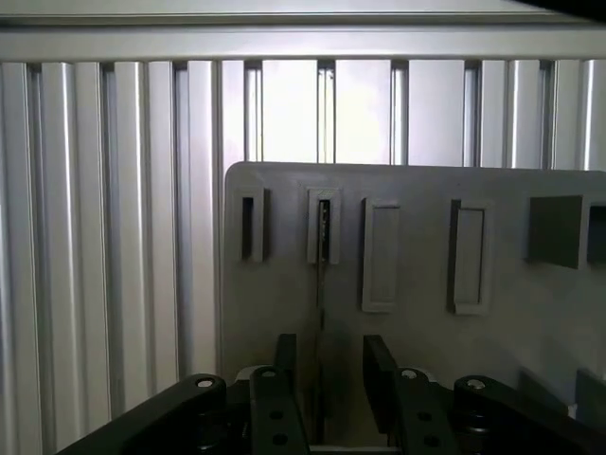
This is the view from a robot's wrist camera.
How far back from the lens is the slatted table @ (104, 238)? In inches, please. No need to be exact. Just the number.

8

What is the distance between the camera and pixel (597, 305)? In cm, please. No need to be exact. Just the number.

20

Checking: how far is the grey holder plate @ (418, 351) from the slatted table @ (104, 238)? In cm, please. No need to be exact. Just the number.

18

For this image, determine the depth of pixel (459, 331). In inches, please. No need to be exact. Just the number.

8

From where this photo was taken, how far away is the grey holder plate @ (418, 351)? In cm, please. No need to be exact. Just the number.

20

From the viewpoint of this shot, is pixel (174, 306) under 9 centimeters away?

No.

